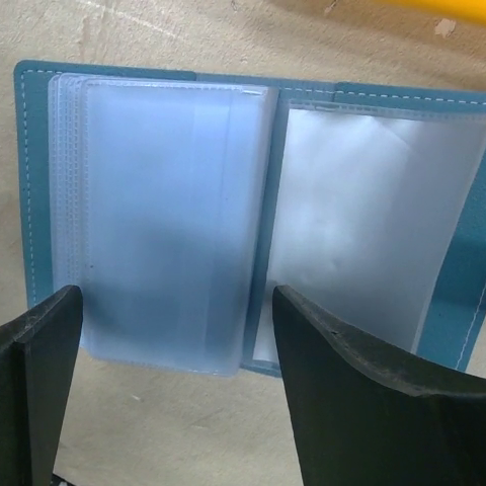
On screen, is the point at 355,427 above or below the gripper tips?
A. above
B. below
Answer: B. below
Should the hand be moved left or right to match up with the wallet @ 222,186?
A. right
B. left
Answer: A. right
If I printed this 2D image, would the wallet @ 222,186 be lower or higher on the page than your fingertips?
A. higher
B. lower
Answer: A. higher
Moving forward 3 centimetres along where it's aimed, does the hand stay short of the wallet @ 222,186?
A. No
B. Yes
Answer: A. No
